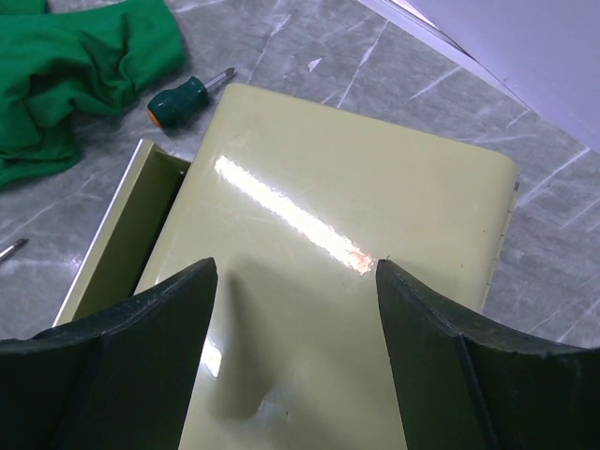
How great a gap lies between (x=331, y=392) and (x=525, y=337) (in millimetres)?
89

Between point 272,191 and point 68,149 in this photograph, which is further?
point 68,149

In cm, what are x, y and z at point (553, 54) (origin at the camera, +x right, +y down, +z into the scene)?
(22.4, -15.3, 33.1)

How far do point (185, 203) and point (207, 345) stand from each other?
2.54 inches

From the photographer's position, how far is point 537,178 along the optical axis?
356mm

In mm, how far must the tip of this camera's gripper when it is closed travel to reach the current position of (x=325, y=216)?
27

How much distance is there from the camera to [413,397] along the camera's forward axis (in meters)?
0.099

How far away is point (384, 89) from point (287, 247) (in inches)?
11.00

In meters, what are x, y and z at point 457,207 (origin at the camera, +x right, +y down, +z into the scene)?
(0.062, -0.006, 0.151)

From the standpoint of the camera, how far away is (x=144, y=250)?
0.338 metres

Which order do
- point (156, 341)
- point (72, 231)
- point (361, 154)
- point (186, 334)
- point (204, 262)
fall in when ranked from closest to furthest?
point (156, 341)
point (186, 334)
point (204, 262)
point (361, 154)
point (72, 231)

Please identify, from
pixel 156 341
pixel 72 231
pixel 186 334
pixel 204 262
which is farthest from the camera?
pixel 72 231

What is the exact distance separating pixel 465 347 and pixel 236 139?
0.138 meters

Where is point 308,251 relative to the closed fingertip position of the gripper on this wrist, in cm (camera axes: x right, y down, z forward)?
(0.6, -0.6, 0.7)

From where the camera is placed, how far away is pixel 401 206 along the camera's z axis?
0.506 feet

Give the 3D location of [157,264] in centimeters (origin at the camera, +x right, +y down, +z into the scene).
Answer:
(-6.8, 1.9, 16.7)

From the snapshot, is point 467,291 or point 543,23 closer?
point 467,291

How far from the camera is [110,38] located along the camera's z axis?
0.364 m

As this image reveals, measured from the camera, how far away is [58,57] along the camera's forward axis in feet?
1.022

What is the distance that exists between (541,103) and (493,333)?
38.0cm

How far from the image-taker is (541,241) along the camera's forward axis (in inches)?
13.61

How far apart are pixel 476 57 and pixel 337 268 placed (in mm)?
350

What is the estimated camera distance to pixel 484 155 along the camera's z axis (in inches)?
6.06

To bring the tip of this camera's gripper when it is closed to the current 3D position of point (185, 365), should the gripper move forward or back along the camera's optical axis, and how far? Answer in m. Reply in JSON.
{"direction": "back", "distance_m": 0.035}

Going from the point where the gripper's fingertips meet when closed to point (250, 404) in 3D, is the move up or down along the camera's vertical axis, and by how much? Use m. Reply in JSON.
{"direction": "down", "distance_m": 0.054}

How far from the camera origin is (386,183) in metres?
0.157

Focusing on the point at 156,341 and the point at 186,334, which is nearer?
the point at 156,341
